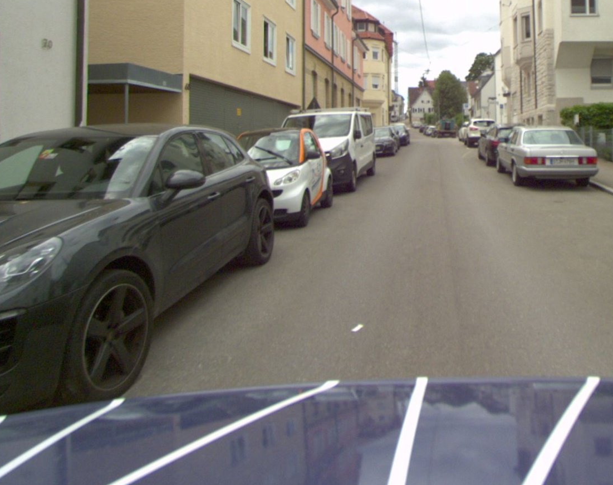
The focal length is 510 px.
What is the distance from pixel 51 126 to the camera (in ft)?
27.3

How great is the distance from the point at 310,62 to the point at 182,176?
19.4m

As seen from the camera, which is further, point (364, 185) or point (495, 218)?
point (364, 185)

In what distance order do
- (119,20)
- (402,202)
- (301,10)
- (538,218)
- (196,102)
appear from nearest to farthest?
1. (538,218)
2. (402,202)
3. (119,20)
4. (196,102)
5. (301,10)

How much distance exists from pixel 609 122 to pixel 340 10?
17435mm

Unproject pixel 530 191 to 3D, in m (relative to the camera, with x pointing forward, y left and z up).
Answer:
(10.98, -5.15, 1.04)

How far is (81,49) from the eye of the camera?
8642 mm

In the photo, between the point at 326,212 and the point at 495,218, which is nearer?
the point at 495,218

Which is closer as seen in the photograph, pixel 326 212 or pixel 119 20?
pixel 326 212

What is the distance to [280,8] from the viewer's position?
18206 mm

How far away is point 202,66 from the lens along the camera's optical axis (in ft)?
42.3

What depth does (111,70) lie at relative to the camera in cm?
1243

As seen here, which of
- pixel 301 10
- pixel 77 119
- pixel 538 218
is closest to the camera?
pixel 538 218

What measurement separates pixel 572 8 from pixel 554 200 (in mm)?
15837

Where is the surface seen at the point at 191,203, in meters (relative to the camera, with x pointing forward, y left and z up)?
(4.04, 0.80, 0.31)

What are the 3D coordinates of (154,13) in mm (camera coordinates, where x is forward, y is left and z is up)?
(11875, 3445, 5223)

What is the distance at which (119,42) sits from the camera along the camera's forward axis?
1225 centimetres

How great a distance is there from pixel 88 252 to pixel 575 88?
24660 millimetres

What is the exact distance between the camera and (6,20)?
23.9 ft

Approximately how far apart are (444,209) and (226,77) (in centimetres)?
785

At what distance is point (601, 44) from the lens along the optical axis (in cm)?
2040

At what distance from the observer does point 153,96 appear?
39.2 ft

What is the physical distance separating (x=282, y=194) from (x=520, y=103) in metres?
28.2
